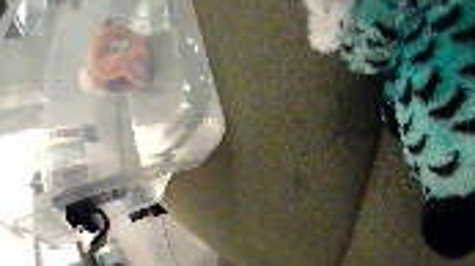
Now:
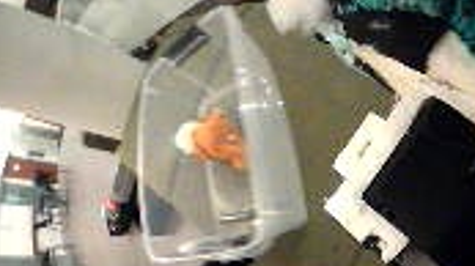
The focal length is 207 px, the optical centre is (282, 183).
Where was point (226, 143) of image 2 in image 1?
[108, 55]
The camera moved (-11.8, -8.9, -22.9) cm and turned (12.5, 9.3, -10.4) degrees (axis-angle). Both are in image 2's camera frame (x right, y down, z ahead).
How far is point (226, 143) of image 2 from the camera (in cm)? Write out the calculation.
In image 1: (108, 55)
Lens distortion: too large to triangulate
Estimated depth ~ 42.8 cm
